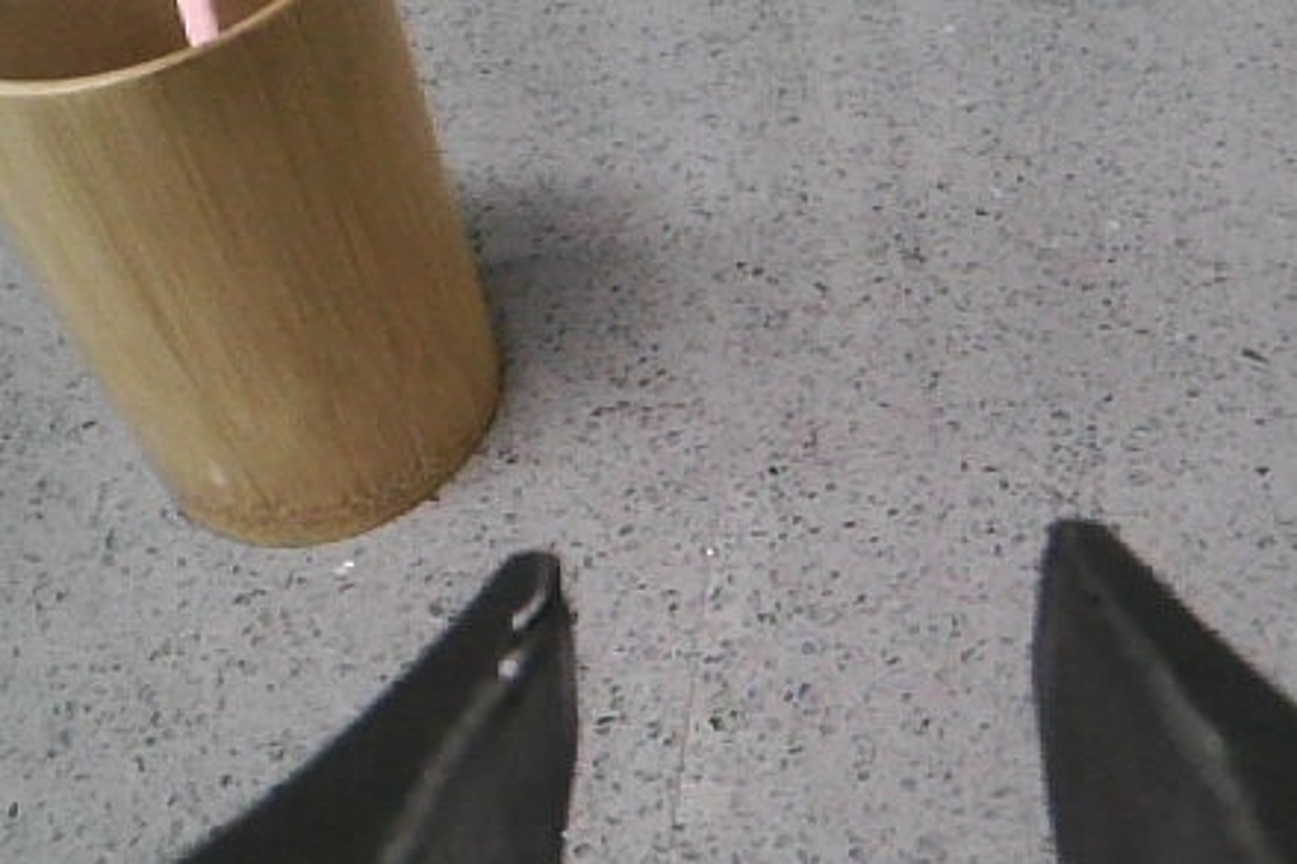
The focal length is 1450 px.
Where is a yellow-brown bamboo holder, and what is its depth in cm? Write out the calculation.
Position in the image: (228, 207)
Endpoints: (49, 288), (410, 65)
Apparent span = sqrt((410 - 49)^2 + (288 - 65)^2) = 424 px
Physical span: about 7.4 cm
Distance = focal length * physical span / apparent span = 1450 * 7.4 / 424 = 25.3 cm
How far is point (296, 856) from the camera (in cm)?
7.2
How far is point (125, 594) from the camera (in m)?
0.310
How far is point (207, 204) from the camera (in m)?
0.244
